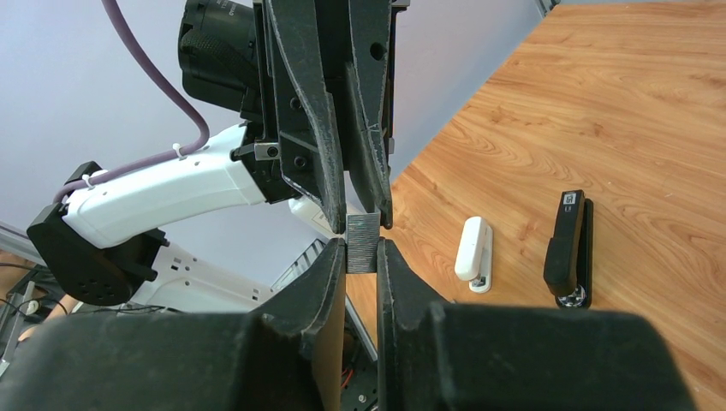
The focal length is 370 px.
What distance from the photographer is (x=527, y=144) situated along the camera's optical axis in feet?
1.955

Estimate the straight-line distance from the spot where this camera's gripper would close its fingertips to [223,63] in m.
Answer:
0.168

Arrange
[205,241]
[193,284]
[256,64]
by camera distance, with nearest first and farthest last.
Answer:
[256,64] < [193,284] < [205,241]

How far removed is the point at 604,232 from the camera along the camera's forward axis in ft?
1.448

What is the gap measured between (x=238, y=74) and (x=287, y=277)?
0.656 meters

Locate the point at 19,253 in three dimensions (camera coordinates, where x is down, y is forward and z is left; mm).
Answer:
(86, 623, 582)

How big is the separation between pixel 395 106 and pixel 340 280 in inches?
28.04

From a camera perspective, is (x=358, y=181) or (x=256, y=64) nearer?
(x=358, y=181)

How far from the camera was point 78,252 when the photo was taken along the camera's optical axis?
334 millimetres

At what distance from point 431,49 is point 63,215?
674mm

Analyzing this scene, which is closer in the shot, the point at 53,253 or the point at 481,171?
the point at 53,253

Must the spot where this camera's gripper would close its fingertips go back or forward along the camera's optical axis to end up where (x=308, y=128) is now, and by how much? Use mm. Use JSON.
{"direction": "forward", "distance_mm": 35}

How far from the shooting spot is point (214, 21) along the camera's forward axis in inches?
9.18

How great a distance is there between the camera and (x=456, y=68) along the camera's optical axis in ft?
2.582

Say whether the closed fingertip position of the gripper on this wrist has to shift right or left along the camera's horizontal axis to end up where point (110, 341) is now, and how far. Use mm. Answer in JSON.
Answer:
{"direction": "left", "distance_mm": 16}

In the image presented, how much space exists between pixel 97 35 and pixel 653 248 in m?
0.797

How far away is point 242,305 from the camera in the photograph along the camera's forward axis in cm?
45.1

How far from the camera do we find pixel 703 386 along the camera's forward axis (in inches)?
12.55

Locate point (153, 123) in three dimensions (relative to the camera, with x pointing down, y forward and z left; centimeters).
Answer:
(-13.8, 63.1, 35.5)

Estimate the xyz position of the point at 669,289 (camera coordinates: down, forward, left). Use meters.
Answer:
(0.088, 0.370, -0.315)

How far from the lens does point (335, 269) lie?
0.352ft

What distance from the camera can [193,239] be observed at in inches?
29.57

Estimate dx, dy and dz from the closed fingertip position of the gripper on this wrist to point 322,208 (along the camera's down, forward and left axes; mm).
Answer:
(-16, 17, 11)

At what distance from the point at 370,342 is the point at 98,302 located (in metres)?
0.374

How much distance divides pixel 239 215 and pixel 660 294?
0.686 meters

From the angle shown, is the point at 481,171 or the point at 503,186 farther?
the point at 481,171

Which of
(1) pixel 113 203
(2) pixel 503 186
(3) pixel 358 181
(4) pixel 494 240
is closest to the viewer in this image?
(3) pixel 358 181
